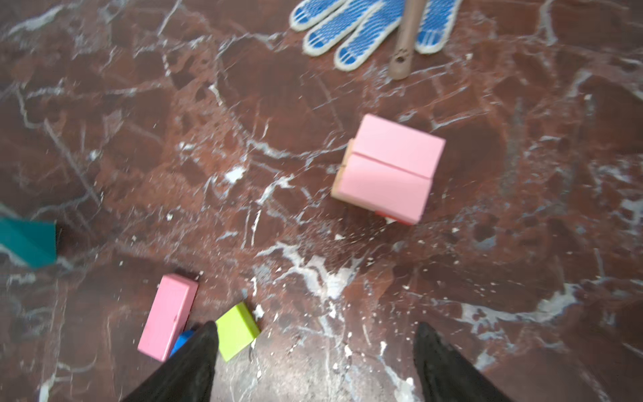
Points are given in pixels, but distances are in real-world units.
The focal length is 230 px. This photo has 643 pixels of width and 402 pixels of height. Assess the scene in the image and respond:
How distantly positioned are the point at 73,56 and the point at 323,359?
17.47 inches

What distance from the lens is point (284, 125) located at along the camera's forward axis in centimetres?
23.1

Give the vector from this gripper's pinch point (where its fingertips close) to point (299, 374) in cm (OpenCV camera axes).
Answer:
(-1.1, 8.4, 9.6)

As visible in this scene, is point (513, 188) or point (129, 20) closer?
point (513, 188)

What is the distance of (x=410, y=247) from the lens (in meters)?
0.195

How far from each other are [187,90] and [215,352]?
260 millimetres

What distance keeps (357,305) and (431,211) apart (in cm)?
9.9

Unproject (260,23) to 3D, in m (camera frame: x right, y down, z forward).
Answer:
(-0.061, -0.190, 0.258)

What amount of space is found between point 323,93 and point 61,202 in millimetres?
309

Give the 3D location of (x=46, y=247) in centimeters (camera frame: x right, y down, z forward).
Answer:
(-27.8, 4.3, 23.5)

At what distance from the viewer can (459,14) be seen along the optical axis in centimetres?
22.6

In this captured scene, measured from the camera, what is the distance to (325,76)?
23.4 cm

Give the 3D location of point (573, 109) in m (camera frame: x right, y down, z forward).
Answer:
(0.225, -0.076, 0.197)

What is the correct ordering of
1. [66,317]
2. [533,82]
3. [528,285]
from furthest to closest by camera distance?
[66,317] → [533,82] → [528,285]

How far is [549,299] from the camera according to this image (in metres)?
0.175

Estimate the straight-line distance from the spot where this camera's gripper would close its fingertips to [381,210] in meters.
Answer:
0.098

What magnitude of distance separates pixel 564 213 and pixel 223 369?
0.311m

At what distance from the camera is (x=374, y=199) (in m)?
0.160

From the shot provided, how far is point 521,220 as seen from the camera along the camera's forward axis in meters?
0.187

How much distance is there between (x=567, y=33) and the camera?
20.9 centimetres

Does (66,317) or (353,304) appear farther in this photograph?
(66,317)

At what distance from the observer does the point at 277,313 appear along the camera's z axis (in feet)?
0.659

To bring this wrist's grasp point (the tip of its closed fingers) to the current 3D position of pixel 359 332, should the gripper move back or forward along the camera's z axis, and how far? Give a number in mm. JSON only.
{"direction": "forward", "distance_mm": 95}

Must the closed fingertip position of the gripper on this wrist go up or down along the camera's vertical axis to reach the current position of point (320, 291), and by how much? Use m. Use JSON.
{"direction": "down", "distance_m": 0.023}

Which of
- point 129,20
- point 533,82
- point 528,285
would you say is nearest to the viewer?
point 528,285

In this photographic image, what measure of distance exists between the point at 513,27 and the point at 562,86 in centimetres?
6.9

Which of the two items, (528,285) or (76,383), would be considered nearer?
(528,285)
